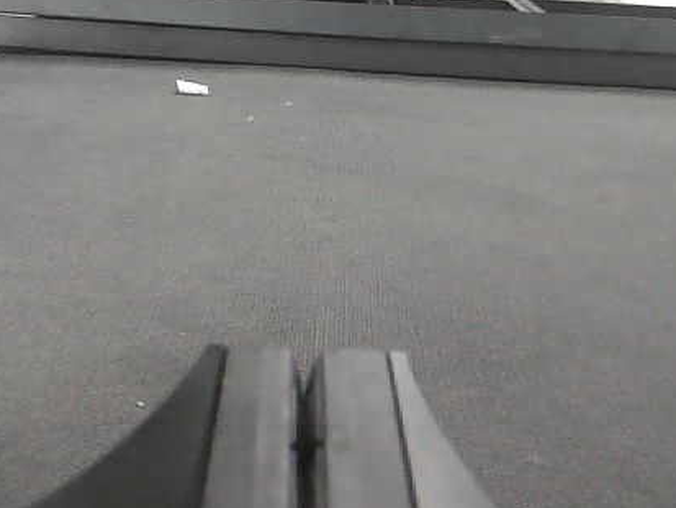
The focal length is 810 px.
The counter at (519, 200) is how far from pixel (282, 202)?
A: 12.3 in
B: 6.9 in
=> B
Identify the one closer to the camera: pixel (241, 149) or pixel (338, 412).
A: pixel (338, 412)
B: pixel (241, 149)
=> A
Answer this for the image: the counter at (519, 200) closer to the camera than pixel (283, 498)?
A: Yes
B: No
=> B
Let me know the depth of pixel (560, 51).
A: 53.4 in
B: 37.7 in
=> B
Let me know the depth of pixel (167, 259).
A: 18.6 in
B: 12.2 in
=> A
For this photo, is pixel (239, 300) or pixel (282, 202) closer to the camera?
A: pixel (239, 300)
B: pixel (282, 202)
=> A
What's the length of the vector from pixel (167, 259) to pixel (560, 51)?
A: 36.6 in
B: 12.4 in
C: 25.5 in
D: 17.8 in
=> C
